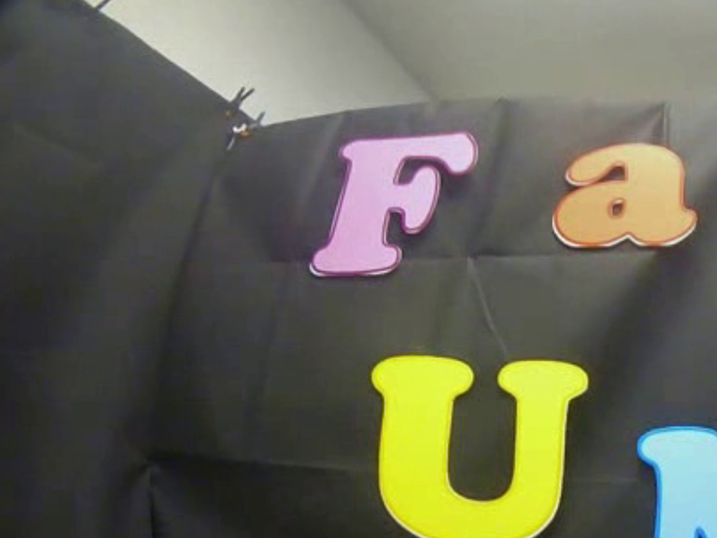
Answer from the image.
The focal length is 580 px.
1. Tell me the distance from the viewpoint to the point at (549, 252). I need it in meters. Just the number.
0.872
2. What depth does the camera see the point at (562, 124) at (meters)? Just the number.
1.006
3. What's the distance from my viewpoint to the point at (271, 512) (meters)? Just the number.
0.851
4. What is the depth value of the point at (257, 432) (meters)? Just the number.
0.921
